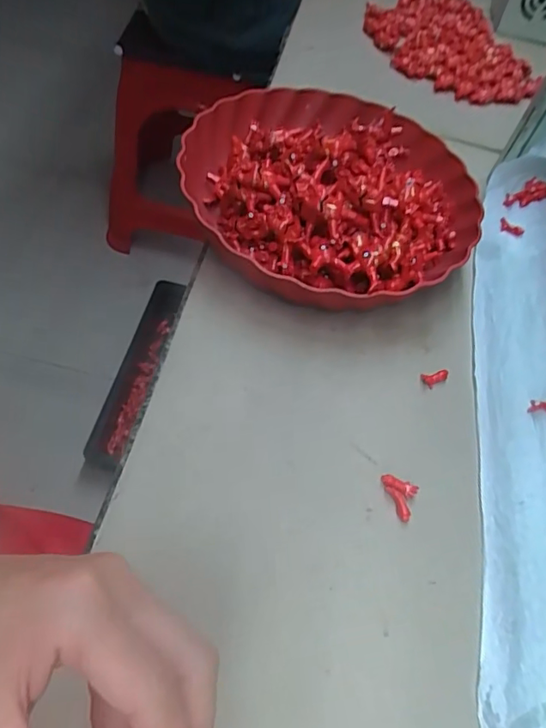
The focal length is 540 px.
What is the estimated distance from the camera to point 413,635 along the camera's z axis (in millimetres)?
300

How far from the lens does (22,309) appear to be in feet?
4.658

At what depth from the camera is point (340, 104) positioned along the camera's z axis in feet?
1.613

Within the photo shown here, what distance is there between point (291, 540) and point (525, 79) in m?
0.614

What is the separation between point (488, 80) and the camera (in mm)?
621

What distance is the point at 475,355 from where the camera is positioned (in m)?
0.406

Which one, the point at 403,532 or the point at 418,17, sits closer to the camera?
the point at 403,532

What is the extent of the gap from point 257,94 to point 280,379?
0.833ft

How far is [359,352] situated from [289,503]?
12.8 centimetres

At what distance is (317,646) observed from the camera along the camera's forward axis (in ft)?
0.949

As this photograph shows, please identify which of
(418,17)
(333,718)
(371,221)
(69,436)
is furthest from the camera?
(69,436)

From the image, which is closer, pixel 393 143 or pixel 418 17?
pixel 393 143

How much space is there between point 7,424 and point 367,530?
107.8cm

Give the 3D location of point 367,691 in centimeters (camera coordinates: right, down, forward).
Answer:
(4.9, 17.1, 28.3)

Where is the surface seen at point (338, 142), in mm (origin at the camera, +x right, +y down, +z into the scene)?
(47, -158, 388)

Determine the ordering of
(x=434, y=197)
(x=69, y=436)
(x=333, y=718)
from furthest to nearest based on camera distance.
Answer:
(x=69, y=436), (x=434, y=197), (x=333, y=718)

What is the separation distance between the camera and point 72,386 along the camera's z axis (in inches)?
45.83

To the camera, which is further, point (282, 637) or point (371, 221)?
point (371, 221)

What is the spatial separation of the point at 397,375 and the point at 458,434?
5.8 centimetres

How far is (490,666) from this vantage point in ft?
0.968

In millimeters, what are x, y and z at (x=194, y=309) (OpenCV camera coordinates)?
(-57, -40, 397)

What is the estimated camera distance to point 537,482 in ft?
1.126

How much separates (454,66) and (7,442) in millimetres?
1107
